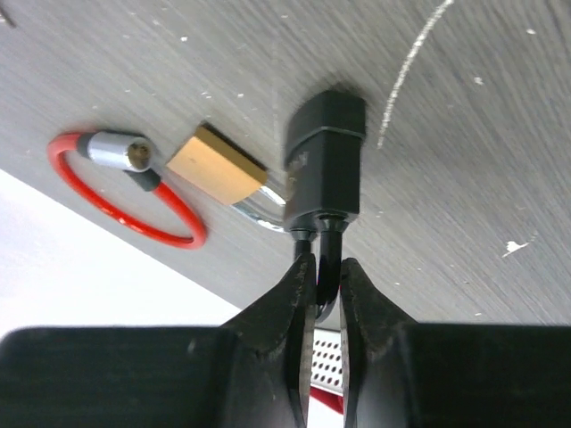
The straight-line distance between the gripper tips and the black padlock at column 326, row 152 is 0.04 metres.
